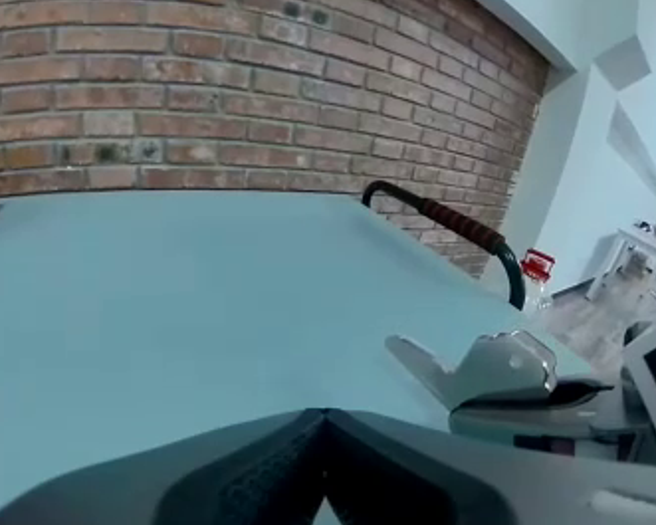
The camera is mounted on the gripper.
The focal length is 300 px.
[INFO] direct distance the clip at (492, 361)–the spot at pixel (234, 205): 22.4 in
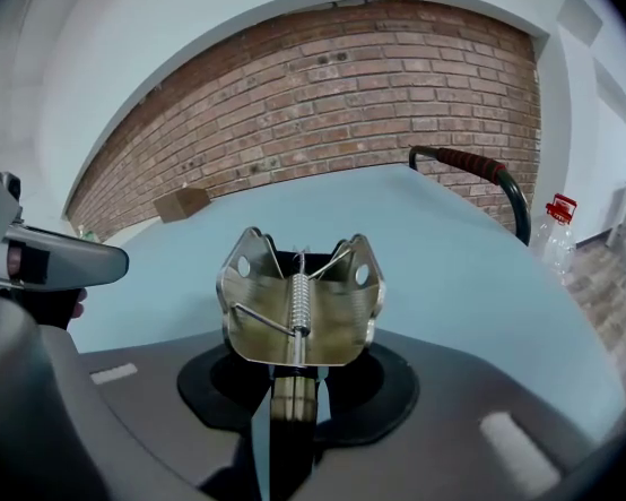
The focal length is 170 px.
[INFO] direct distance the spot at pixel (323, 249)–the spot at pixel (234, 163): 26.9 in
